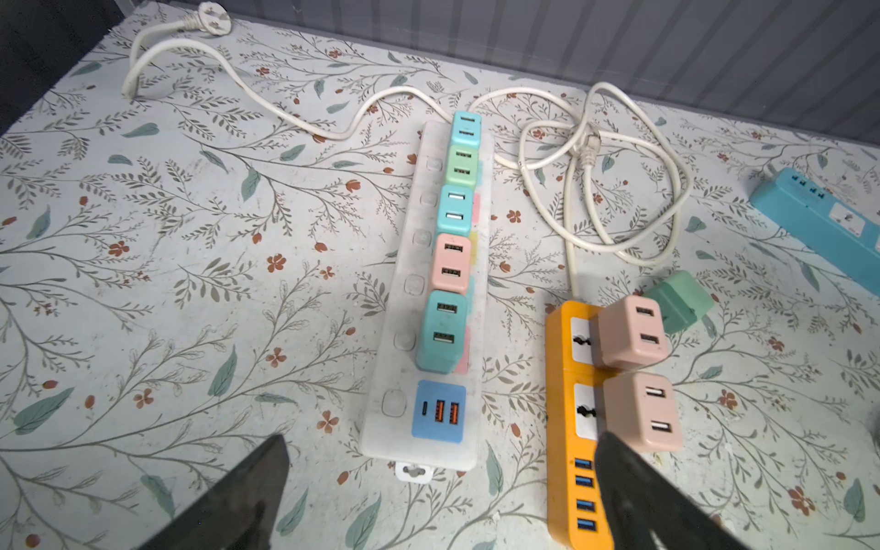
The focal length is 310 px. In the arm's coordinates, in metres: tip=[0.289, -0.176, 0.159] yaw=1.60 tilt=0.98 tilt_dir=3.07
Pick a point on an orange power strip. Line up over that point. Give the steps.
Orange power strip: at (560, 495)
Where the gripper would land: (413, 453)
Error right in the image: about 0.099 m
Error up in the image: about -0.023 m
Image right, in the arm's axes = (cos(yaw), sin(yaw)) = (cos(1.60), sin(1.60)) = (-0.029, 1.000)
Image up, in the arm's axes = (-sin(yaw), cos(yaw)) = (-1.000, -0.029)
Move = error right * image right + error up * image up = 0.099 * (-0.029, 1.000) + (-0.023) * (-1.000, -0.029) = (0.020, 0.100) m
Goal = tip + move = (0.289, -0.176) + (0.020, 0.100) = (0.309, -0.076) m
Length of the move = sqrt(0.020^2 + 0.100^2) = 0.102 m
Lined up before the move (within 0.02 m)? 0.102 >= 0.02, so no
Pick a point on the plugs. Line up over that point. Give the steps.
Plugs: at (450, 264)
Where the gripper would land: (413, 453)
Error right in the image: about 0.018 m
Error up in the image: about 0.105 m
Image right, in the arm's axes = (cos(yaw), sin(yaw)) = (cos(1.60), sin(1.60)) = (-0.029, 1.000)
Image up, in the arm's axes = (-sin(yaw), cos(yaw)) = (-1.000, -0.029)
Move = error right * image right + error up * image up = 0.018 * (-0.029, 1.000) + 0.105 * (-1.000, -0.029) = (-0.106, 0.015) m
Goal = tip + move = (0.289, -0.176) + (-0.106, 0.015) = (0.183, -0.161) m
Length of the move = sqrt((-0.106)^2 + 0.015^2) = 0.107 m
Lined up before the move (within 0.02 m)? 0.107 >= 0.02, so no
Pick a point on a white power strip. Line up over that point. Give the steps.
White power strip: at (395, 371)
Where the gripper would land: (413, 453)
Error right in the image: about -0.015 m
Error up in the image: about 0.047 m
Image right, in the arm's axes = (cos(yaw), sin(yaw)) = (cos(1.60), sin(1.60)) = (-0.029, 1.000)
Image up, in the arm's axes = (-sin(yaw), cos(yaw)) = (-1.000, -0.029)
Move = error right * image right + error up * image up = -0.015 * (-0.029, 1.000) + 0.047 * (-1.000, -0.029) = (-0.047, -0.016) m
Goal = tip + move = (0.289, -0.176) + (-0.047, -0.016) = (0.242, -0.192) m
Length of the move = sqrt((-0.047)^2 + (-0.016)^2) = 0.050 m
Lined up before the move (within 0.02 m)? 0.050 >= 0.02, so no
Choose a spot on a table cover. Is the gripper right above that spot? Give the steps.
Table cover: at (190, 266)
Where the gripper would land: (413, 453)
Error right in the image: about -0.192 m
Error up in the image: about 0.131 m
Image right, in the arm's axes = (cos(yaw), sin(yaw)) = (cos(1.60), sin(1.60)) = (-0.029, 1.000)
Image up, in the arm's axes = (-sin(yaw), cos(yaw)) = (-1.000, -0.029)
Move = error right * image right + error up * image up = -0.192 * (-0.029, 1.000) + 0.131 * (-1.000, -0.029) = (-0.125, -0.196) m
Goal = tip + move = (0.289, -0.176) + (-0.125, -0.196) = (0.164, -0.372) m
Length of the move = sqrt((-0.125)^2 + (-0.196)^2) = 0.232 m
Lined up (within 0.02 m)? 0.232 >= 0.02, so no
